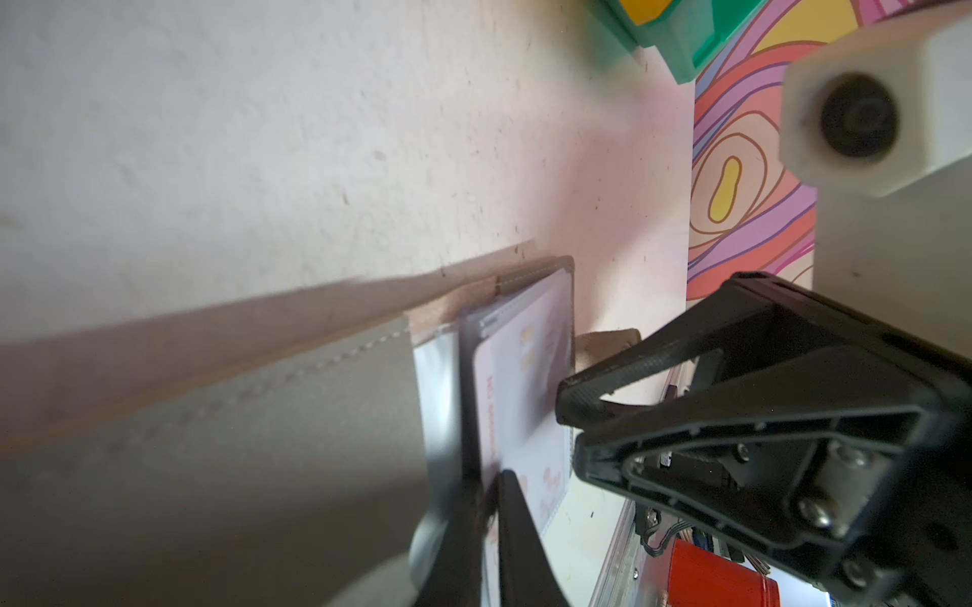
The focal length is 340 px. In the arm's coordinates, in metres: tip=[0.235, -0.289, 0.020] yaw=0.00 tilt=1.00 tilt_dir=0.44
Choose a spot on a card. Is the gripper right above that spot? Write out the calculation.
Card: pixel (525, 388)
Going straight down, the gripper lands at: (458, 482)
Offset right in the image ≈ 0.020 m
Offset up in the image ≈ 0.022 m
Image right, in the arm's axes = (cos(yaw), sin(yaw)) = (cos(0.00), sin(0.00)) = (1.000, 0.000)
Image up, in the arm's axes = (-sin(yaw), cos(yaw)) = (0.000, 1.000)
Move = offset right * image right + offset up * image up = 0.020 * (1.000, 0.000) + 0.022 * (0.000, 1.000) = (0.020, 0.022) m
New position = tip + move = (0.235, -0.289) + (0.020, 0.022) = (0.255, -0.267) m
Length of the move = sqrt(0.020^2 + 0.022^2) = 0.030 m
Lined up (within 0.02 m)? 0.030 >= 0.02, so no
